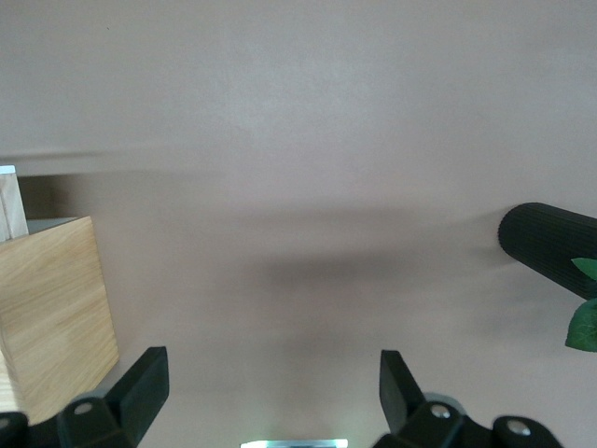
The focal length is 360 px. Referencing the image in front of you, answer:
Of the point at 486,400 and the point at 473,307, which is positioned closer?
the point at 473,307

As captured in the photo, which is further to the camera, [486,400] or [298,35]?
[486,400]

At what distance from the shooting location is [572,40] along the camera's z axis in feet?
1.646

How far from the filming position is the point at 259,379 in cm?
63.0

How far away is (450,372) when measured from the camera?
0.623 meters

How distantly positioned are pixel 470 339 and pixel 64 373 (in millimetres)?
620

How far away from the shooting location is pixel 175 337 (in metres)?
0.613

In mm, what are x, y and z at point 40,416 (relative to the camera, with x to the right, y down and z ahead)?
(-318, 234, 438)

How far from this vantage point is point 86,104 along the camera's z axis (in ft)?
1.728

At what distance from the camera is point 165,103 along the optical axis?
52.6cm

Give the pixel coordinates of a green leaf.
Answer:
[583, 316]

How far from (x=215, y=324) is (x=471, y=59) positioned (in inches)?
22.28

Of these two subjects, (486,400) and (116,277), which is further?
(486,400)

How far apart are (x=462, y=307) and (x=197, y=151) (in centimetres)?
49.2

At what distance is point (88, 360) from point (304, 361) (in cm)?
33.8

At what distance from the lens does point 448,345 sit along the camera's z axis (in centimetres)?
61.1

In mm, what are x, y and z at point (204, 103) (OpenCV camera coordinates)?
(-140, -179, 525)

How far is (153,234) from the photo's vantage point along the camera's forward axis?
1.877ft
